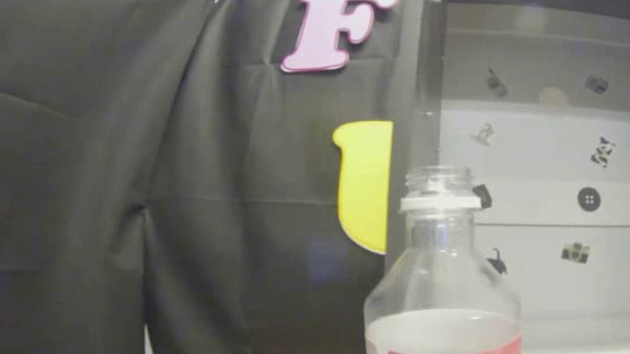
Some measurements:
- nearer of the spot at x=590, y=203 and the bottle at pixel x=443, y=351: the bottle at pixel x=443, y=351
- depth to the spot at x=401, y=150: 10.6 inches
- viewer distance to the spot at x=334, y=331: 31.8 inches
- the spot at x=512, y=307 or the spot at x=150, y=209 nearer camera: the spot at x=512, y=307
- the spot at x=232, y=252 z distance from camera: 37.0 inches
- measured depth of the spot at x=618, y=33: 19.1 inches
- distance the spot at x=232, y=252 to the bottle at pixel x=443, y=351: 35.6 inches
